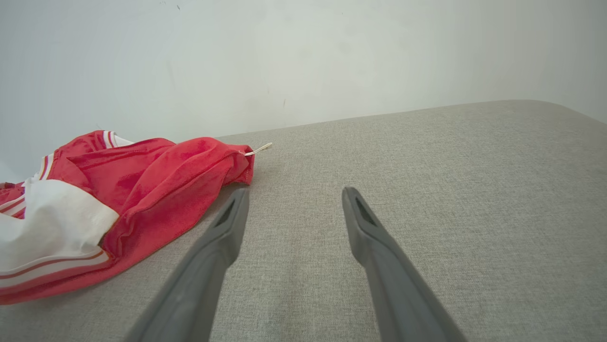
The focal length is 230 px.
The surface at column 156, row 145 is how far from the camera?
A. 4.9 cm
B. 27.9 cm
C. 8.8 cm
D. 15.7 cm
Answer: B. 27.9 cm
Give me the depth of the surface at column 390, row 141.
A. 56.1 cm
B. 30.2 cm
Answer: B. 30.2 cm
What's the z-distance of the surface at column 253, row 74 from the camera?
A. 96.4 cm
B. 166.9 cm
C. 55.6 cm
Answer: C. 55.6 cm
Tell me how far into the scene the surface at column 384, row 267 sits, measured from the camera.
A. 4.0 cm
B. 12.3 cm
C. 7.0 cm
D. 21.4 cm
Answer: C. 7.0 cm
